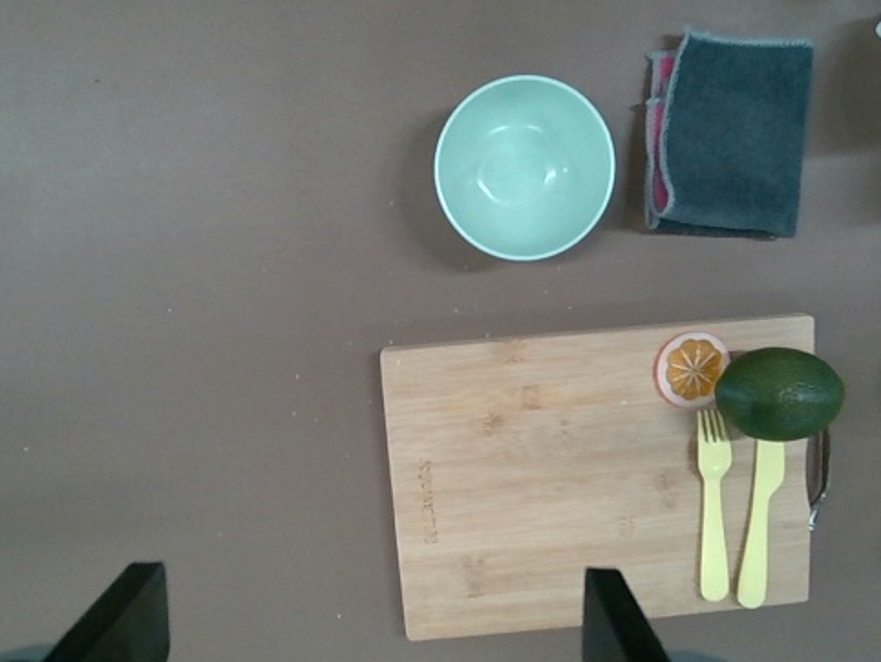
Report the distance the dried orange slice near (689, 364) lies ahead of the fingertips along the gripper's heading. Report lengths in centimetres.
36.1 cm
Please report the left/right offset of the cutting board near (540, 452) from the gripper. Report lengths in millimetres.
Right 99 mm
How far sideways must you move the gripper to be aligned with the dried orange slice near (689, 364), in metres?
Right 0.209 m
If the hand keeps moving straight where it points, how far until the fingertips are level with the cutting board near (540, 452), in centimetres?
36.8 cm
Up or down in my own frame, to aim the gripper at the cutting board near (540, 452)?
Down
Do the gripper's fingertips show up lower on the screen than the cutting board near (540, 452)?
Yes
